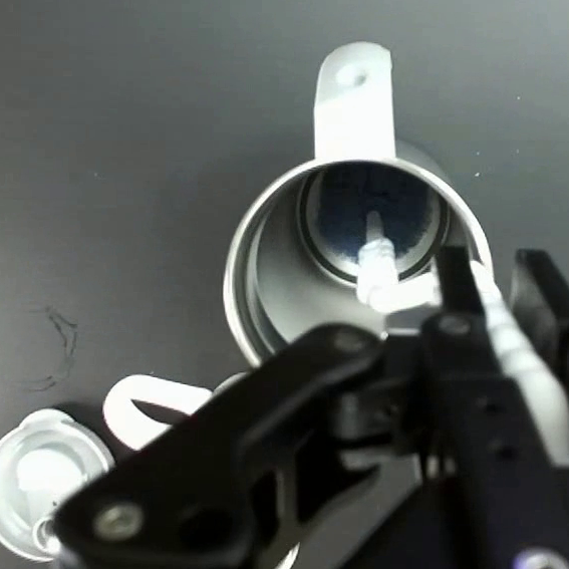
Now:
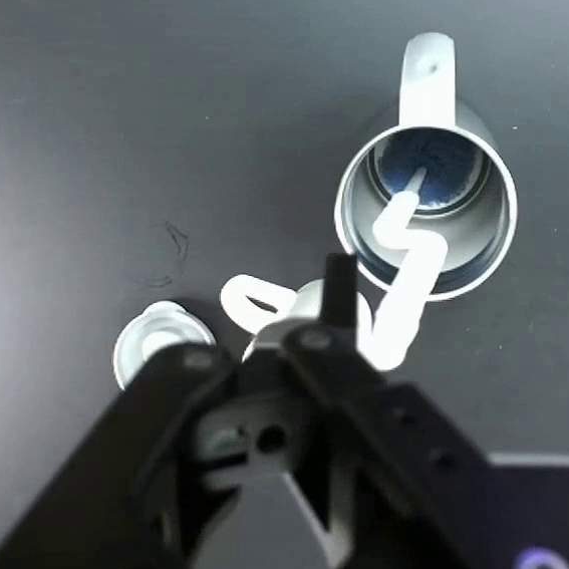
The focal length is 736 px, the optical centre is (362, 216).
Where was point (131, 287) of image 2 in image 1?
[6, 392]
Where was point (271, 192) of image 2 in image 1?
[179, 264]
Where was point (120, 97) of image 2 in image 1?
out of view
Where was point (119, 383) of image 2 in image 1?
out of view
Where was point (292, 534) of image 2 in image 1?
out of view
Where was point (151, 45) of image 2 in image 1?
[22, 87]
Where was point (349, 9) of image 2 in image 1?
[268, 36]
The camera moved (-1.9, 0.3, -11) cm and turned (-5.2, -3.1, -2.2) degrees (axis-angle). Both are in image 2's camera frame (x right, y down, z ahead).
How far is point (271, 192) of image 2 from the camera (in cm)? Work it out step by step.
Same point in image 1: (179, 264)
Lens distortion: small
Without the rotation = (179, 264) rotated by (5.2, 3.1, 2.2) degrees = (221, 191)
Disparity in x = 221 - 271 = -50 px
Pixels from centre = 221 - 362 = -141 px
Depth = (focal length * move right - pixels from centre * move ahead) / disparity = (736 * (-1.9) - (-141) * (-11)) / (-50) = (-1398.4 - 1551) / (-50) = -2949.4 / (-50) = 59.0 cm
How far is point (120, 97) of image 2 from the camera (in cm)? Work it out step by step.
Same point in image 1: out of view, so can't triangulate
Estimated depth ≈ 57.7 cm
